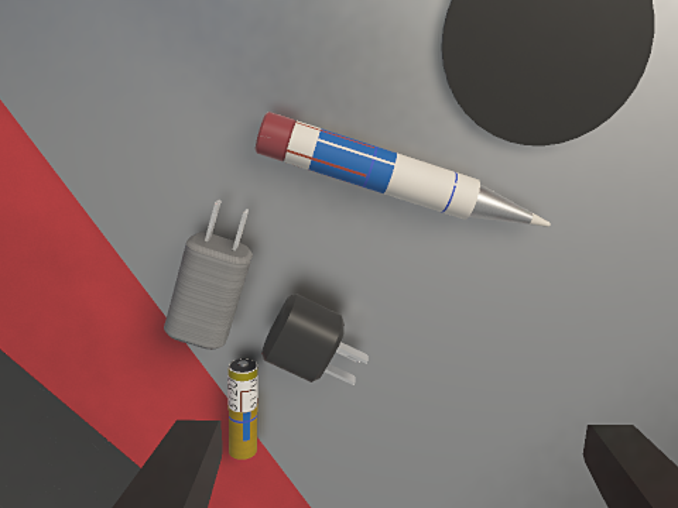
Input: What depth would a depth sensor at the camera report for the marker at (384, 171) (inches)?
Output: Roughly 10.0 inches from the viewpoint.
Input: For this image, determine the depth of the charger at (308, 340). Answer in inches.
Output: Its depth is about 10.6 inches.
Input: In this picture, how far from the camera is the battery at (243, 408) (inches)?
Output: About 11.7 inches from the camera.
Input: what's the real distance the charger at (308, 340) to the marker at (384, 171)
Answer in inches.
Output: Around 3.2 inches.
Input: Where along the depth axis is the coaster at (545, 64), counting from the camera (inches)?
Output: I'd say 9.9 inches.
